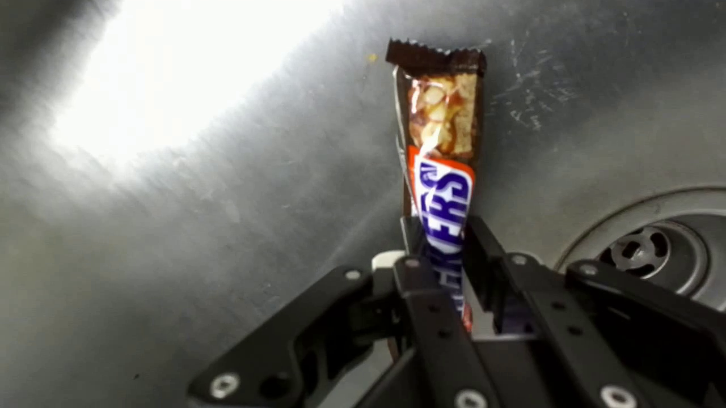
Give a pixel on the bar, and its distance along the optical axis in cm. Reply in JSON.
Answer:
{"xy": [441, 125], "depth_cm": 13.4}

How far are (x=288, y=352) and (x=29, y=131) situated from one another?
0.157m

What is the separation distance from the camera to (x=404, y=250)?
0.186 meters

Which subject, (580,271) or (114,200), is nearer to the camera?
(580,271)

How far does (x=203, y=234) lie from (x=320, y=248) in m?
0.054

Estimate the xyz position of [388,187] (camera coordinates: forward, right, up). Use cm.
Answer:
(17.6, 0.9, 0.5)

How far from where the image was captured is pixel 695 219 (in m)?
0.181

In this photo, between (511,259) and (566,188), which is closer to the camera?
(511,259)

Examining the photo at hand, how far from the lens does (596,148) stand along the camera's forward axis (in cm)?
16.0

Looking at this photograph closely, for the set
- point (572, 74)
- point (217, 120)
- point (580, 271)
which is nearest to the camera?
point (580, 271)

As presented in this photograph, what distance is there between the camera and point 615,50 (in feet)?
0.478

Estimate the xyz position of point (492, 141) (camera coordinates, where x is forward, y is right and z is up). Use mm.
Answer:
(164, 50, 23)

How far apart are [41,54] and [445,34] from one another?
15.6 centimetres

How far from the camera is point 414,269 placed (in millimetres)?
121

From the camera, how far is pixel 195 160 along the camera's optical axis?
0.586 ft

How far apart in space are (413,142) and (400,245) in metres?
0.061

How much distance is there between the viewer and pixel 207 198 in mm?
185

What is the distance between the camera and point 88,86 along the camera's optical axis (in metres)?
0.168
